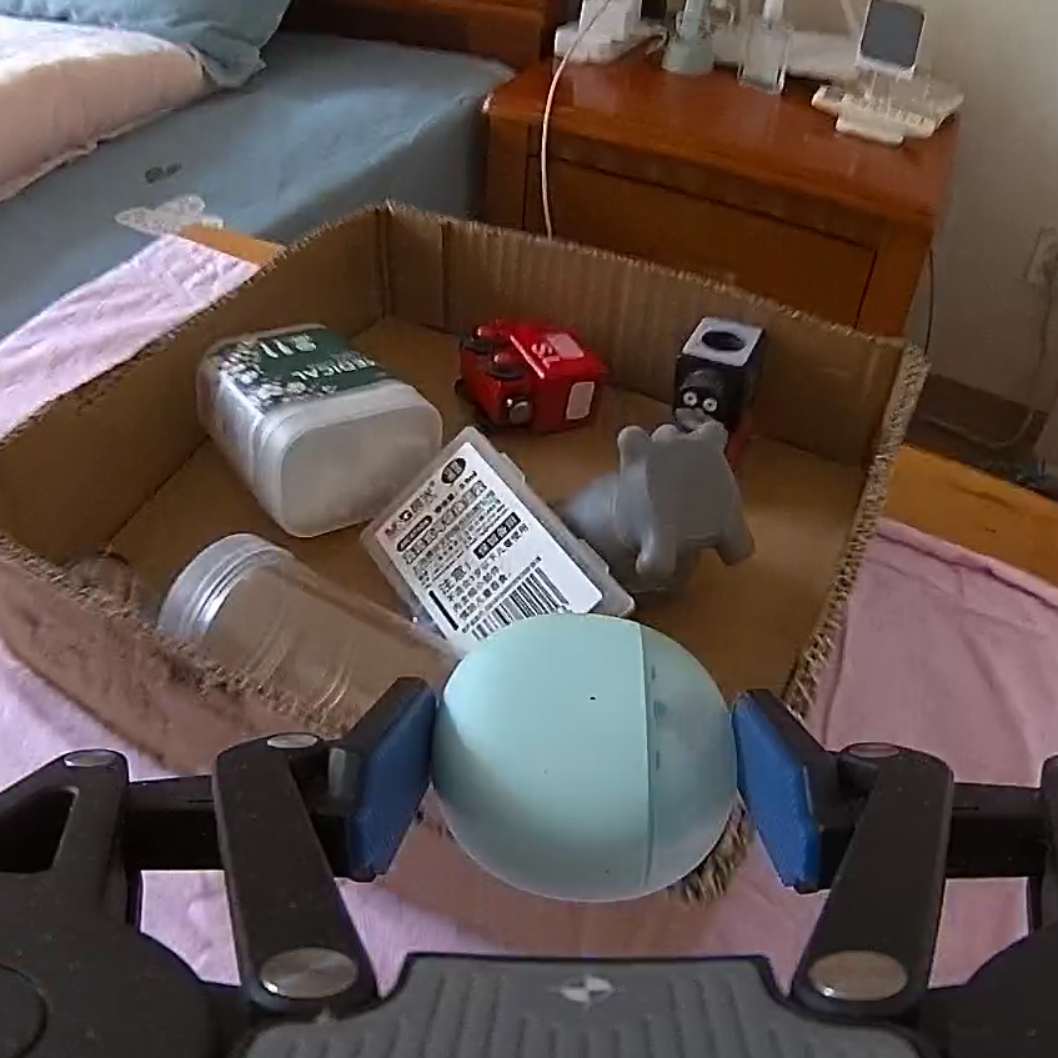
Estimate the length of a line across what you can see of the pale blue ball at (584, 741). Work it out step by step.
True size ≈ 4.1 cm
Endpoints: (584, 617), (584, 901)
Apparent size = 901 - 617 = 284 px
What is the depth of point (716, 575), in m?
0.325
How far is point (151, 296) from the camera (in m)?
0.459
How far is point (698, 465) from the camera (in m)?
0.267
